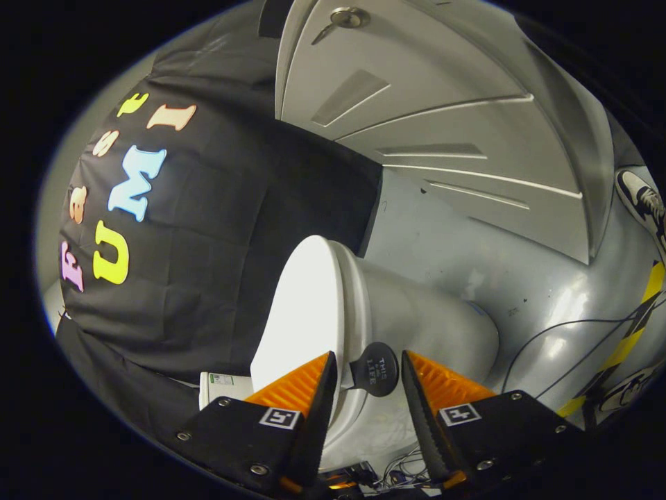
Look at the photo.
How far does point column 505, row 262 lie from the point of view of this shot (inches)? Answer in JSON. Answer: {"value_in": 14.0}
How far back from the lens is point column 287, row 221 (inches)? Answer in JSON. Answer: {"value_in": 39.0}
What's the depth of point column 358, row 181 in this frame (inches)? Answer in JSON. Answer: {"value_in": 43.8}
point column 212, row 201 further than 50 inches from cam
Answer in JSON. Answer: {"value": false}
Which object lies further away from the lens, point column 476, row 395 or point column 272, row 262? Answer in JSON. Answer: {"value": "point column 272, row 262"}
